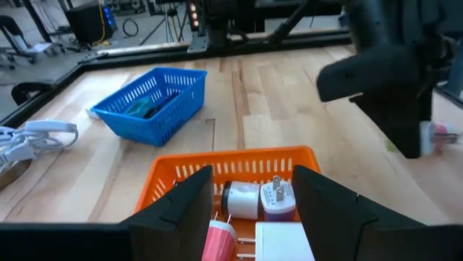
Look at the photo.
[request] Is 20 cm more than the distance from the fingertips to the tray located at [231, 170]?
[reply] Yes
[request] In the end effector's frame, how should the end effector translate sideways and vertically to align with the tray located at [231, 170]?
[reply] Left by 1.2 cm; down by 5.9 cm
